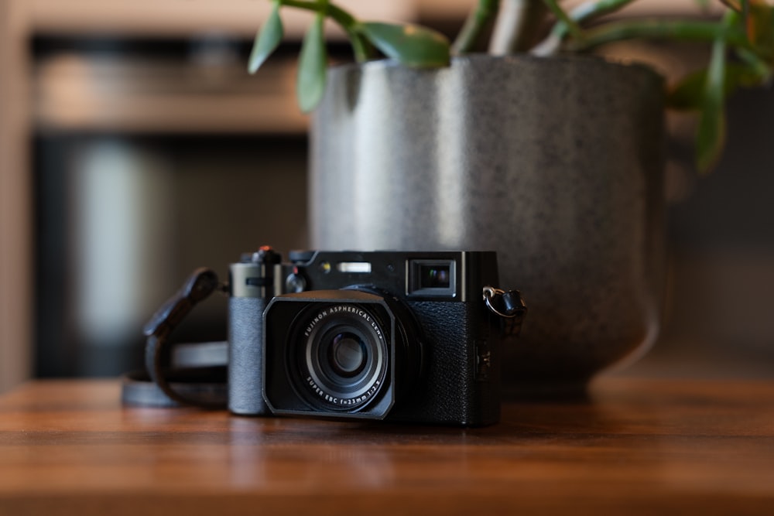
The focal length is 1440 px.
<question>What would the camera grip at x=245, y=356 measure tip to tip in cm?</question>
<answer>5.3 centimeters</answer>
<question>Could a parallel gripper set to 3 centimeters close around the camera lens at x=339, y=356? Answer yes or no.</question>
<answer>No</answer>
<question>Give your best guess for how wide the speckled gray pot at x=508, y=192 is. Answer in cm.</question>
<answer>18.3 centimeters</answer>
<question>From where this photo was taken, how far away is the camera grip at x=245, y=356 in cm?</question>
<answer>66.0 centimeters</answer>
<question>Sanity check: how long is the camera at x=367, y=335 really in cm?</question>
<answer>11.7 centimeters</answer>
